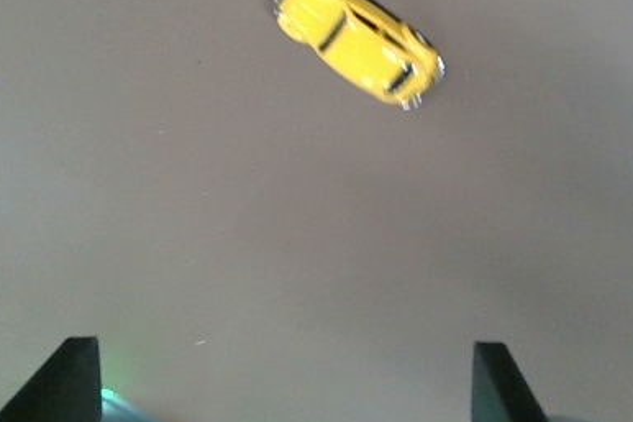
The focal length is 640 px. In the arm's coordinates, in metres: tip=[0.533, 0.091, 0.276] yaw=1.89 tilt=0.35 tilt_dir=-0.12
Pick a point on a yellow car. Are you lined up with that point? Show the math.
Yellow car: pixel (374, 48)
Where the gripper would land: (371, 60)
Gap right in the picture ≈ 0.003 m
Gap up in the picture ≈ 0.008 m
Picture right, in the arm's axes = (cos(yaw), sin(yaw)) = (cos(1.89), sin(1.89)) = (-0.314, 0.949)
Picture up, in the arm's axes = (-sin(yaw), cos(yaw)) = (-0.949, -0.314)
Move = gap right * picture right + gap up * picture up = 0.003 * (-0.314, 0.949) + 0.008 * (-0.949, -0.314) = (-0.009, 0.000) m
New position = tip + move = (0.533, 0.091) + (-0.009, 0.000) = (0.524, 0.091) m
Distance to move = sqrt((-0.009)^2 + 0.000^2) = 0.009 m
Lined up (within 0.02 m)? 0.009 < 0.02, so yes
